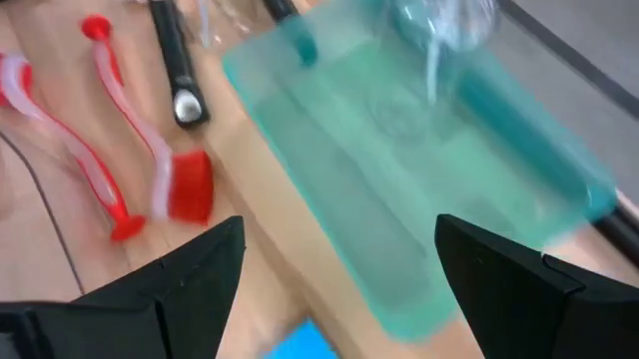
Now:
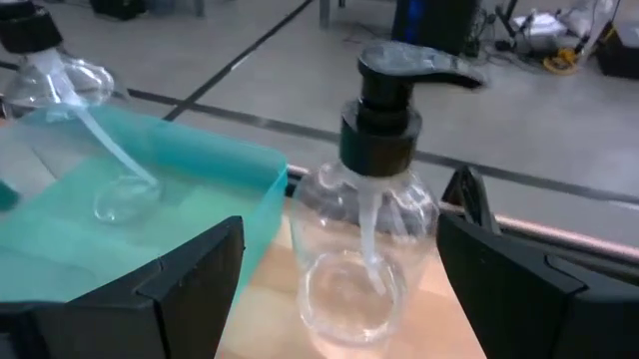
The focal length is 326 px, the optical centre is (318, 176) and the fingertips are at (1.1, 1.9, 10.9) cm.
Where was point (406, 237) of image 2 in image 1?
out of view
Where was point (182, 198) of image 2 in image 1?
[451, 136]
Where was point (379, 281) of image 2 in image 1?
out of view
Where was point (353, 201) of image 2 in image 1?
out of view
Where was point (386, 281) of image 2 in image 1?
out of view
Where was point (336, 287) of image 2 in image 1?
out of view
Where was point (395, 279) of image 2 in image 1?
out of view
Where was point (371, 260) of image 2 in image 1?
out of view
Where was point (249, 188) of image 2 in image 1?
[535, 175]
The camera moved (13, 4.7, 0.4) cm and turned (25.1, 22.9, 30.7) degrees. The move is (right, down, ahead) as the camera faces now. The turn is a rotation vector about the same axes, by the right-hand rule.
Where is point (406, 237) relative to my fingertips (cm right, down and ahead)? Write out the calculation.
Match in image 1: out of view, so can't triangulate
Estimated depth: about 14.7 cm
Right of the camera = (x - centre x) * depth / focal length = (406 - 318) * 14.7 / 326 = 4.0 cm
Down from the camera = (y - centre y) * depth / focal length = (237 - 176) * 14.7 / 326 = 2.8 cm
From the fingertips = (right, down, depth) - fingertips = (4.0, 2.8, 14.7) - (1.1, 1.9, 10.9) = (2.9, 0.9, 3.8) cm
Between the fingers? no
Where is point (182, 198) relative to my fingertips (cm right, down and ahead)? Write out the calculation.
Match in image 1: (451, 136)
Lens distortion: small
Without the rotation = (451, 136) rotated by (-25.1, -22.9, -30.7) degrees = (320, 249)
Parallax in x = 320 - 182 = 138 px
Pixels from centre = 320 - 318 = 2 px
Depth = (focal length * move right - pixels from centre * move ahead) / parallax = (326 * 13 - 2 * 0.4) / 138 = (4238 - 0.8) / 138 = 4237.2 / 138 = 30.7 cm
Right of the camera = (x - centre x) * depth / focal length = (182 - 318) * 30.7 / 326 = -12.8 cm
Down from the camera = (y - centre y) * depth / focal length = (198 - 176) * 30.7 / 326 = 2.1 cm
From the fingertips = (right, down, depth) - fingertips = (-12.8, 2.1, 30.7) - (1.1, 1.9, 10.9) = (-13.9, 0.2, 19.8) cm
Between the fingers? no
